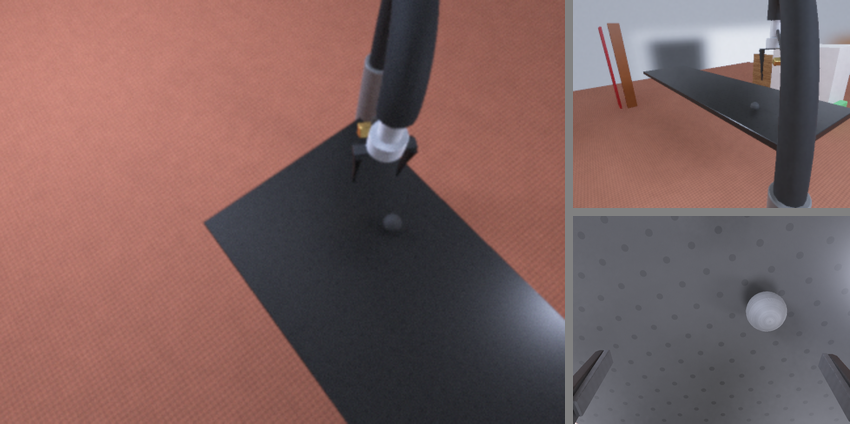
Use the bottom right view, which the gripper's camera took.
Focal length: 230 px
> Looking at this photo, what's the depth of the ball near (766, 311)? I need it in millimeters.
223 mm
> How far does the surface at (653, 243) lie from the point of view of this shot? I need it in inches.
9.2 in
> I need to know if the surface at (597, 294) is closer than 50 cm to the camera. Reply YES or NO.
YES
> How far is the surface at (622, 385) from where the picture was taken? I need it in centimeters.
33.7 cm
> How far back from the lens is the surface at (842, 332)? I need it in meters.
0.280 m
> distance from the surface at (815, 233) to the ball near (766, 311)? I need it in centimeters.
9.1 cm
